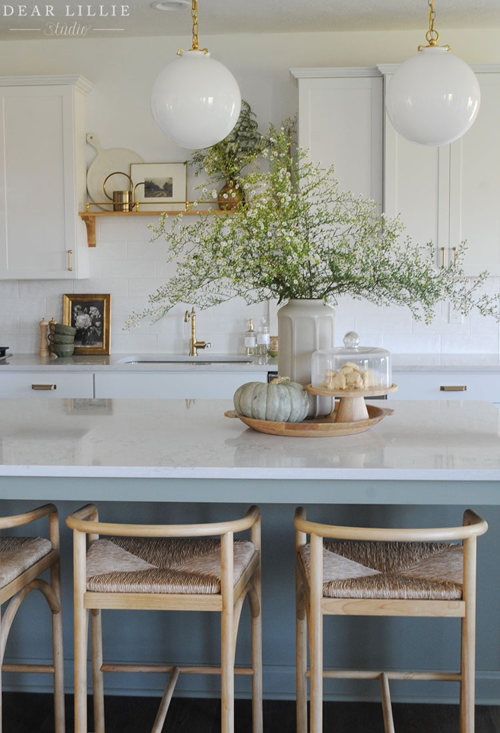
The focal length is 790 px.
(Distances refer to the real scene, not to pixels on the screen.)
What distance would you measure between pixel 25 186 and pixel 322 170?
173 centimetres

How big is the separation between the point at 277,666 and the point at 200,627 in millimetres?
284

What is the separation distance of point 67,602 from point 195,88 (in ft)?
5.41

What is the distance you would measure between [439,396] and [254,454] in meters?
2.39

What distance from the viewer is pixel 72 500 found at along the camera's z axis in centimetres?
205

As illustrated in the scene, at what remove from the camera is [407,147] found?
4402 millimetres

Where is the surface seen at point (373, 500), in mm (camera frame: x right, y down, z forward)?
(309, 336, 1976)

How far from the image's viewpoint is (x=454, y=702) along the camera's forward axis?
258 cm

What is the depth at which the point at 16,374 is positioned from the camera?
4.42 metres

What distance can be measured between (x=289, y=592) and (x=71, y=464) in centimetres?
90

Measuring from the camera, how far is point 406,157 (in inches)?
174

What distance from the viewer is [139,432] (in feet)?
7.95

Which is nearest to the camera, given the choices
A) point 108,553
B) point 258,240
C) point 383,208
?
point 108,553

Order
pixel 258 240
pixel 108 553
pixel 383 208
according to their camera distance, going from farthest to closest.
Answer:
pixel 383 208
pixel 258 240
pixel 108 553

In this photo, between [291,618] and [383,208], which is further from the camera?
[383,208]

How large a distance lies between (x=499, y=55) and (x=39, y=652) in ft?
13.3

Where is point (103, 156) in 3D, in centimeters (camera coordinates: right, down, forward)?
(-91, -130, 489)

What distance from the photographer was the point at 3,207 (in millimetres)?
4652

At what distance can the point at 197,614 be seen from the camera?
2555 millimetres

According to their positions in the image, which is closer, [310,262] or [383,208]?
[310,262]

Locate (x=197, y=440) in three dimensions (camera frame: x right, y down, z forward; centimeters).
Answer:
(-15, 22, 230)

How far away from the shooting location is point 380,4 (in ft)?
14.0

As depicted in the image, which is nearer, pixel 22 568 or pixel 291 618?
pixel 22 568
